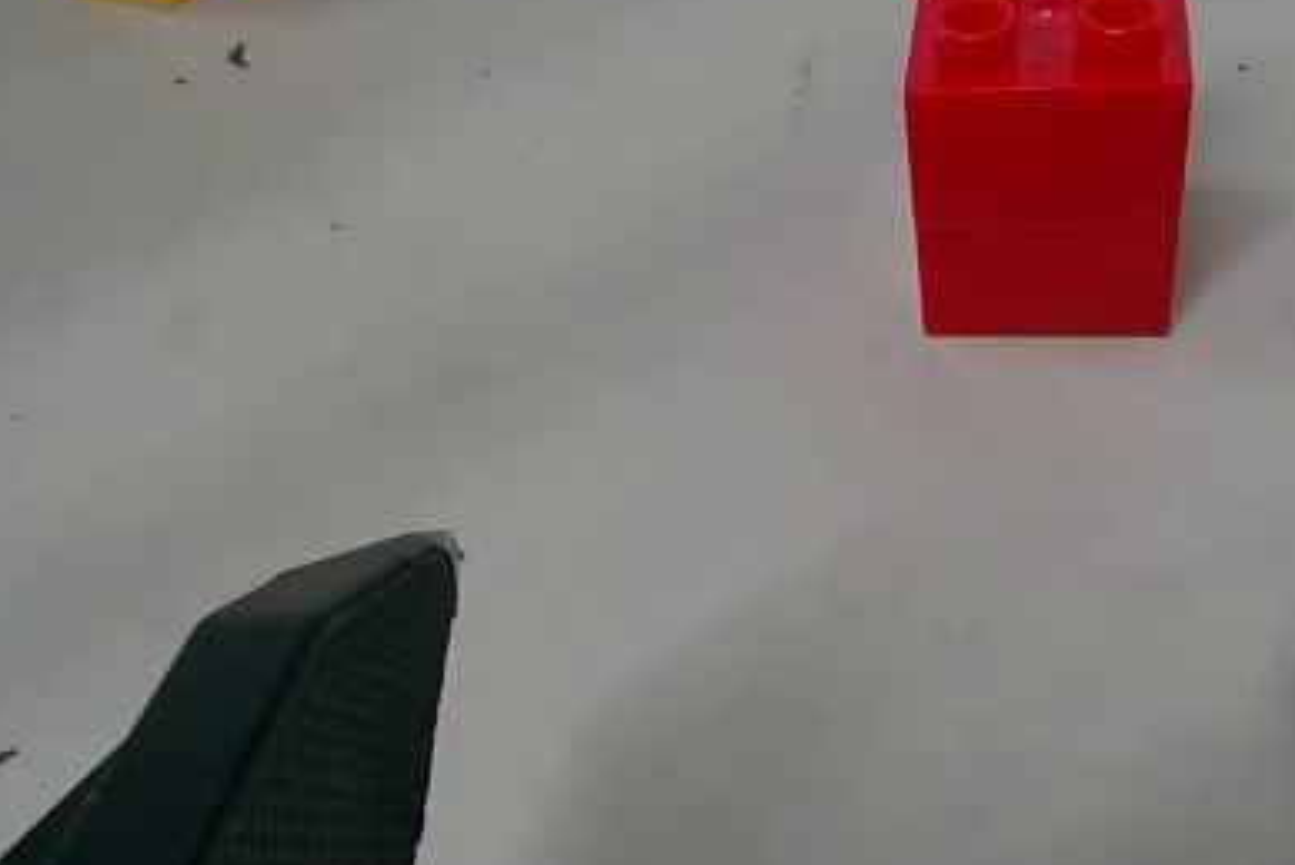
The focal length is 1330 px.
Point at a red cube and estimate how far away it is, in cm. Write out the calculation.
Position in the image: (1046, 95)
Endpoints: (909, 125), (1189, 125)
Apparent size = 1189 - 909 = 280 px
Real size: about 2.9 cm
Depth = focal length * real size / apparent size = 1330 * 2.9 / 280 = 13.8 cm
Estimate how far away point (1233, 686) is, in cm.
12.4
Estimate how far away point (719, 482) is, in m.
0.15
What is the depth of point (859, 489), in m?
0.14
